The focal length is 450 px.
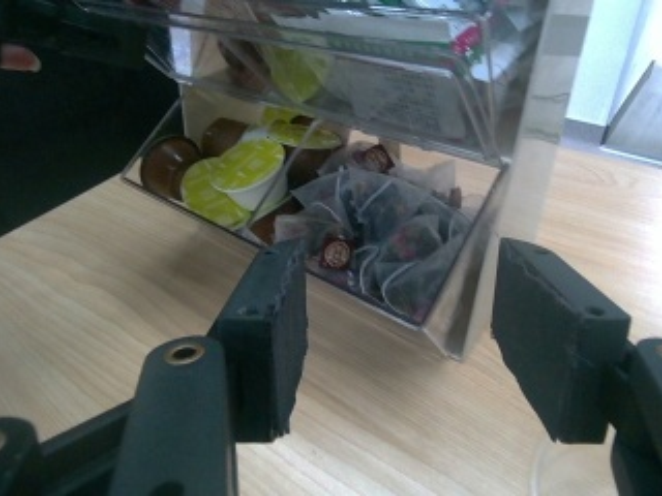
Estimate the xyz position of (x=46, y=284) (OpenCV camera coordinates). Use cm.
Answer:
(-23.0, 2.9, 38.1)

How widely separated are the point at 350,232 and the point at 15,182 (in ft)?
3.390

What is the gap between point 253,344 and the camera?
73mm

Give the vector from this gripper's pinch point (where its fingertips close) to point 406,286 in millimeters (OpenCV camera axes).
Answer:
(25, 15, 133)

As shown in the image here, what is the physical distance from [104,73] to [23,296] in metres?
0.859

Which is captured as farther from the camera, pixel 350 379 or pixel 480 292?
pixel 350 379

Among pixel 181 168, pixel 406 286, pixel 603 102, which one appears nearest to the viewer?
pixel 406 286

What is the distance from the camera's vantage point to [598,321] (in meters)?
0.068

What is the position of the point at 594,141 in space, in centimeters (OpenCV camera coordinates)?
(99.1, -40.0, 161.2)

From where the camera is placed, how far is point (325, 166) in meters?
0.309

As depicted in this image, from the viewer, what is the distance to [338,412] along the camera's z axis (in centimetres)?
26.3

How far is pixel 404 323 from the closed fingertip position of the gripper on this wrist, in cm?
10.5

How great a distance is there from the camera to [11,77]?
950 millimetres

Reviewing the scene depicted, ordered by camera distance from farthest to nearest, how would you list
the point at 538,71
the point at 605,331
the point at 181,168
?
1. the point at 181,168
2. the point at 538,71
3. the point at 605,331

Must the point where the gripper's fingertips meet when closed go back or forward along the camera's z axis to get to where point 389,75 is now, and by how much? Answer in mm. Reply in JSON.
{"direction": "forward", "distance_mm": 89}

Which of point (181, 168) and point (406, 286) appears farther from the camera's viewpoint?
point (181, 168)

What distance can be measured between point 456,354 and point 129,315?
0.237 meters

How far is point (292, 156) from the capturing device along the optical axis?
0.953ft

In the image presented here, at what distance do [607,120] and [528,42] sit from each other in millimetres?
1728

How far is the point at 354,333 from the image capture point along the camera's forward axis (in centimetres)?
30.6

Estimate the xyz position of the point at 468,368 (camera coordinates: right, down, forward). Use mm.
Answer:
(86, 75, 274)

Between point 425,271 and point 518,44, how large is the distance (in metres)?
0.119

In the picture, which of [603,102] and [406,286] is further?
[603,102]

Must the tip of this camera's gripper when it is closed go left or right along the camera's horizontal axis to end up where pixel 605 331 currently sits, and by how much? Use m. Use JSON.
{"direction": "right", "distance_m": 0.026}

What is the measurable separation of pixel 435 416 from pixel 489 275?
0.086m

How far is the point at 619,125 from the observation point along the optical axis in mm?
1700

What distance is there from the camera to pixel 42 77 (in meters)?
0.981
